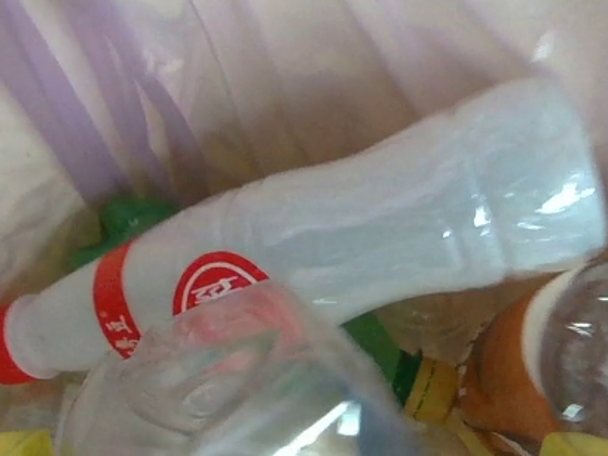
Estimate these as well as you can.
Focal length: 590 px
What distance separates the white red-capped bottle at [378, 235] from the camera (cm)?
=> 14.8 centimetres
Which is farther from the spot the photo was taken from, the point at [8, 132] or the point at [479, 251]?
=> The point at [8, 132]
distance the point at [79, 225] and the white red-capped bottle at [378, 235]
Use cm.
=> 13.5 centimetres
